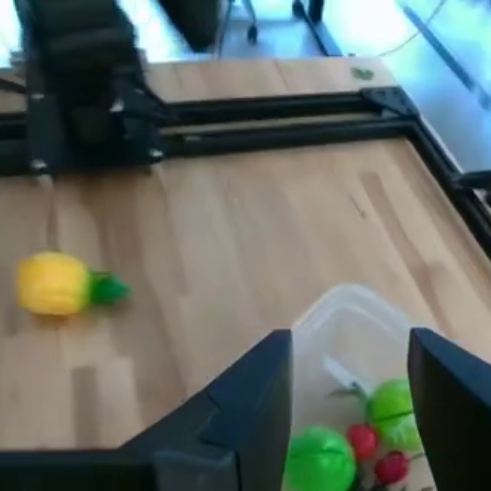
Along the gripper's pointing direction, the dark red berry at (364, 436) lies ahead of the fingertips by 19 cm.
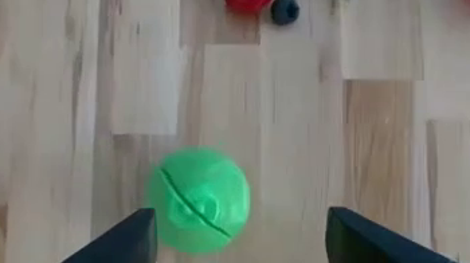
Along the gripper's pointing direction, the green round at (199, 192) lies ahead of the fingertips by 6 cm.
